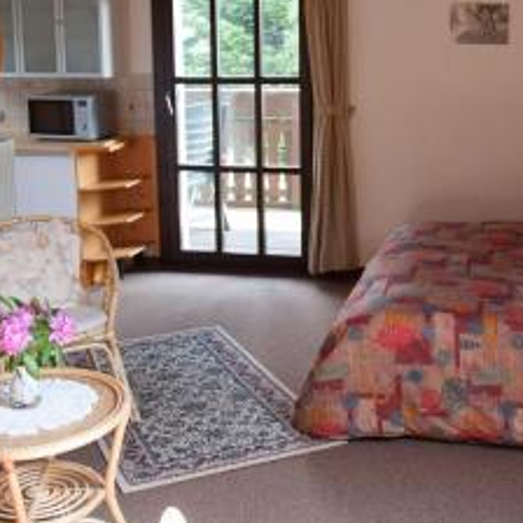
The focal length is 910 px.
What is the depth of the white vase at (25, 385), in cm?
281.6
